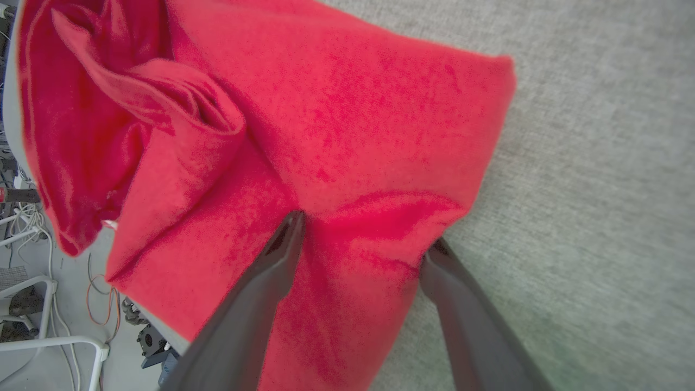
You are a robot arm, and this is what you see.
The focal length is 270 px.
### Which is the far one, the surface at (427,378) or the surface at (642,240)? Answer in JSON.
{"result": "surface at (427,378)"}

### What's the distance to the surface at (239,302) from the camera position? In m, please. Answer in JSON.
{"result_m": 0.067}

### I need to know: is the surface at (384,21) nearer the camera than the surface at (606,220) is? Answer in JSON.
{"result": false}

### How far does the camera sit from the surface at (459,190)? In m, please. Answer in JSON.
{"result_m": 0.082}

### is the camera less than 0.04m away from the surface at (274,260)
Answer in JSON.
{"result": false}

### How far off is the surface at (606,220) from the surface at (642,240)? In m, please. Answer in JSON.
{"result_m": 0.009}

